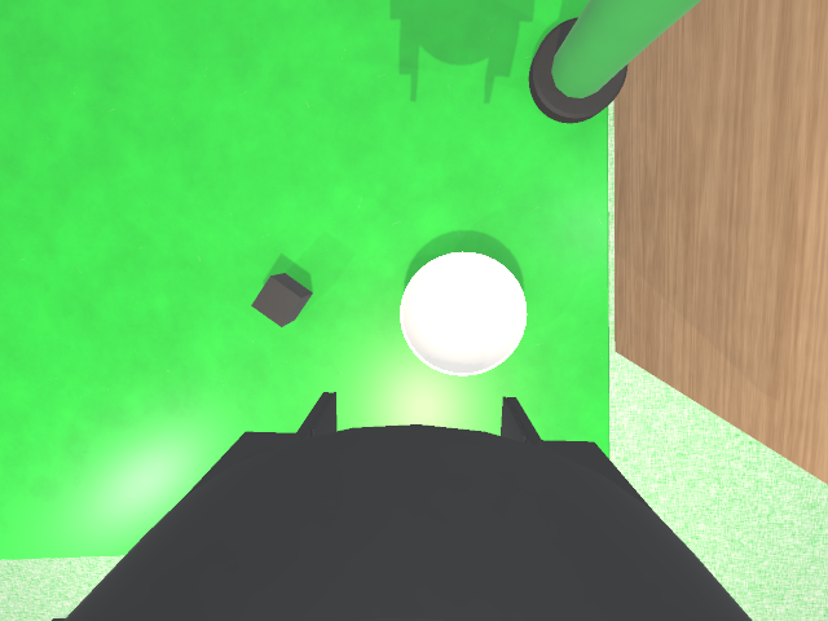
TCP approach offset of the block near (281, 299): 280 mm.
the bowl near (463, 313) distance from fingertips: 312 mm.
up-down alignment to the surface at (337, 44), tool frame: 261 mm up.
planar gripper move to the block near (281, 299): 149 mm left, 0 mm up.
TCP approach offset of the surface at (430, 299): 308 mm.
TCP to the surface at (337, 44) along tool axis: 317 mm.
